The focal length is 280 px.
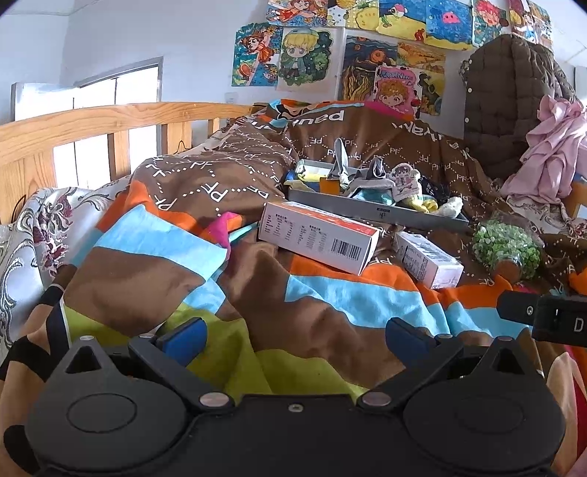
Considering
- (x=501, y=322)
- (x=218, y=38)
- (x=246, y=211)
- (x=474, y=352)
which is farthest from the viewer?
(x=218, y=38)

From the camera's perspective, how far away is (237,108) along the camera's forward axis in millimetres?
1001

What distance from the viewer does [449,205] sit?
47.6cm

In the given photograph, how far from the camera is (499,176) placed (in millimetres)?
800

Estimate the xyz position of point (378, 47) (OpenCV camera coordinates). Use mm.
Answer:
(420, -966, 1094)

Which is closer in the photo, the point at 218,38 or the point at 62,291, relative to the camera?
the point at 62,291

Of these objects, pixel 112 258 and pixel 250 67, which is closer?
pixel 112 258

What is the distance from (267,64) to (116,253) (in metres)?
1.402

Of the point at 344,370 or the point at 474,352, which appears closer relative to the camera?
the point at 474,352

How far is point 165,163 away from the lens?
387 millimetres

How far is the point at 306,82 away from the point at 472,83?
804 mm

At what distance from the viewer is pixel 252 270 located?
0.895 feet

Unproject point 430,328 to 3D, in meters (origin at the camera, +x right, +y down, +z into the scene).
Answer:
(0.125, 0.080, 0.220)

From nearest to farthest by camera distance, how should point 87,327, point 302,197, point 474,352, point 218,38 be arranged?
point 474,352 < point 87,327 < point 302,197 < point 218,38

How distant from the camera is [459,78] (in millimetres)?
1061

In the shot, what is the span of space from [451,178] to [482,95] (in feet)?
1.802

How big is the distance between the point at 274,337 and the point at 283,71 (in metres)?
1.406

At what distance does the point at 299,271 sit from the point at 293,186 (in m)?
0.229

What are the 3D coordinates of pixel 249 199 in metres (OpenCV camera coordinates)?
(-0.062, -0.055, 0.382)

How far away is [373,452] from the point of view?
0.132ft

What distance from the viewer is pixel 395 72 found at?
1.129m

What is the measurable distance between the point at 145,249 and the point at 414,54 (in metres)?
1.475

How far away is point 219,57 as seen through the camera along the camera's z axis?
1252mm
